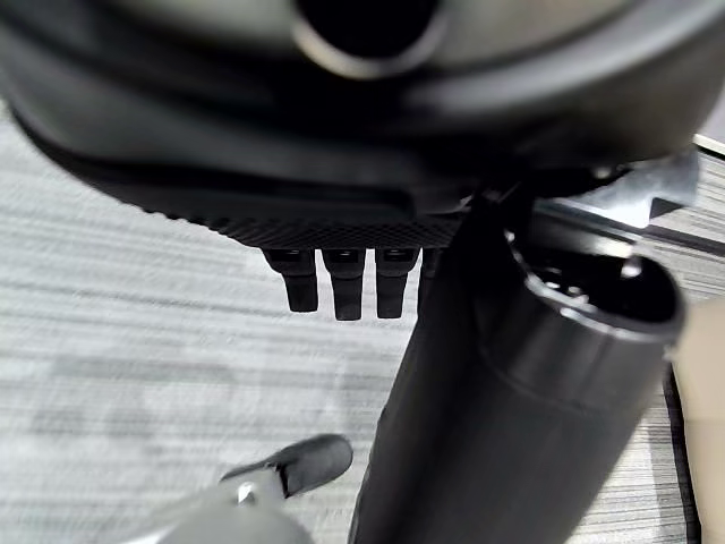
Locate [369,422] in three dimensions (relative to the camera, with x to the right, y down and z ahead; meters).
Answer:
(-0.017, 0.235, 0.587)

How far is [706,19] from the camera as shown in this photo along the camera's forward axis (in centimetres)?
4.0

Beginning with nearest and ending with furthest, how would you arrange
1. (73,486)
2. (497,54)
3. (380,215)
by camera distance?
1. (497,54)
2. (380,215)
3. (73,486)

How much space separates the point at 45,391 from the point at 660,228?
1277mm

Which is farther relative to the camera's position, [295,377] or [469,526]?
[295,377]

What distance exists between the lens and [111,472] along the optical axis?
49.1cm

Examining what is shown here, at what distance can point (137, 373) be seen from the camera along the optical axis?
0.520 meters

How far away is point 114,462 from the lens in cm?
49.3

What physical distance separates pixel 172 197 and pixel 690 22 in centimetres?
7.8

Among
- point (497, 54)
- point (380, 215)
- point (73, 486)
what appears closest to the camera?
point (497, 54)

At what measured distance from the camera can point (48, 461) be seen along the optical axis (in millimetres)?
474

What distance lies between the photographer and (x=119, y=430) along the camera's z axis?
50.2cm

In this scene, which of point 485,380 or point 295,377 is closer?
point 485,380

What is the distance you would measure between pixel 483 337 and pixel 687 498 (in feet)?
3.258

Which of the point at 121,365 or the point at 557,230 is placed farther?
the point at 121,365

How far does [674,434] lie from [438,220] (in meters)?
0.979

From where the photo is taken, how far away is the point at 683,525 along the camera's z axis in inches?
27.33

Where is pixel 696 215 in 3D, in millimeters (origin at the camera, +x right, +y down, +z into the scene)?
(827, -181, 893)

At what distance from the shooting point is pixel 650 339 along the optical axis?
0.173 feet

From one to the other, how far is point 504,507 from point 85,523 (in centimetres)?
66.6

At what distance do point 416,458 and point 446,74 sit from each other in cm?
7.3

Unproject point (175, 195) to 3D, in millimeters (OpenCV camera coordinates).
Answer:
(-36, -16, 60)

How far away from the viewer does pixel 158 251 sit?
56.2cm
